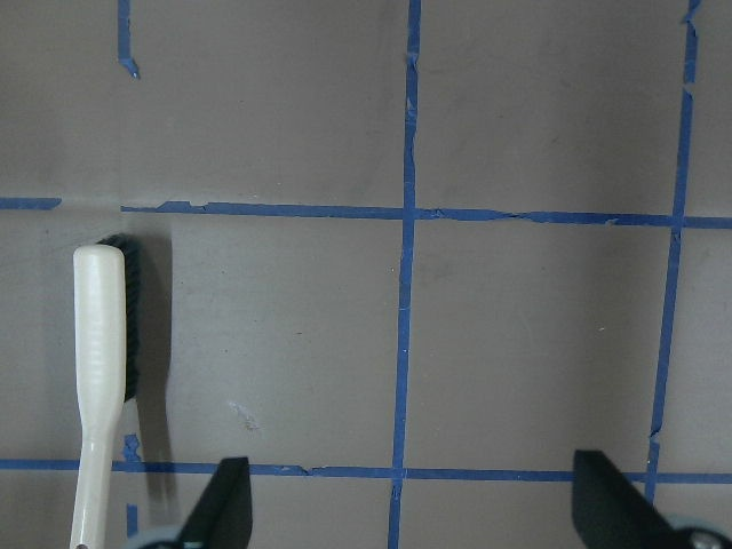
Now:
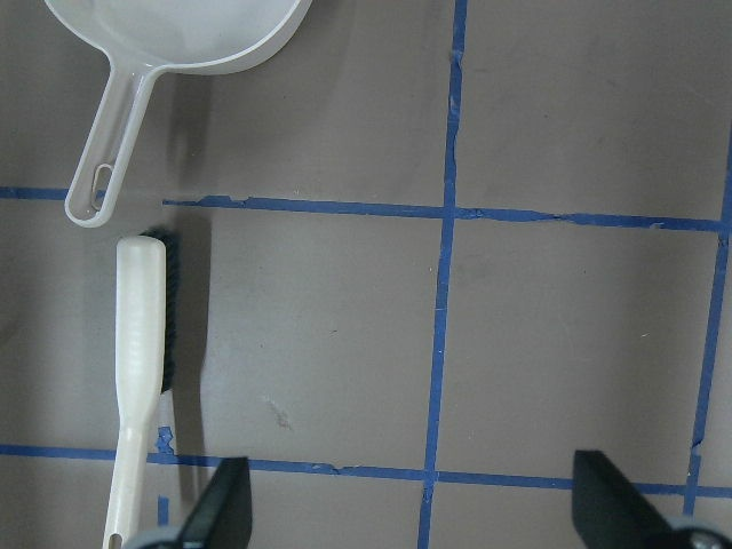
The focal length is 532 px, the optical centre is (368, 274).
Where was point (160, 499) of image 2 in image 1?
[128, 507]
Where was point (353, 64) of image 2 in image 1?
[310, 67]
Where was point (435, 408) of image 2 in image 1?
[401, 407]
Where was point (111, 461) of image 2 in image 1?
[75, 471]
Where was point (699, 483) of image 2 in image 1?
[658, 470]
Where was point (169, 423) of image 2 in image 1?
[135, 431]
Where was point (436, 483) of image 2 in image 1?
[404, 480]
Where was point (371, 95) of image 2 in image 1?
[328, 98]
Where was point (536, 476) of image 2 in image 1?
[502, 469]
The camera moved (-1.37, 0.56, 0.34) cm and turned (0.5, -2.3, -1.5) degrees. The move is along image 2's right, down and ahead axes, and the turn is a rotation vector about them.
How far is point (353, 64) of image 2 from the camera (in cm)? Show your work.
Same point in image 1: (310, 67)
Lens distortion: small
With the camera's turn undone = (310, 67) rotated by (-0.5, 2.3, 1.5) degrees = (337, 72)
Disparity in x = 337 − 353 = -16 px
Pixels from centre = 337 − 368 = -31 px
Depth = (focal length × move right − pixels from centre × move ahead) / disparity = (532 × (-1.37) − (-31) × 0.34) / (-16) = (-728.84 − (-10.54)) / (-16) = -718.3 / (-16) = 44.9 cm
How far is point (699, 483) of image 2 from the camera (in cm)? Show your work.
Same point in image 1: (658, 470)
Lens distortion: small
With the camera's turn undone = (658, 470) rotated by (-0.5, 2.3, 1.5) degrees = (682, 488)
Disparity in x = 682 − 699 = -17 px
Pixels from centre = 682 − 368 = 314 px
Depth = (focal length × move right − pixels from centre × move ahead) / disparity = (532 × (-1.37) − 314 × 0.34) / (-17) = (-728.84 − 106.76) / (-17) = -835.6 / (-17) = 49.2 cm
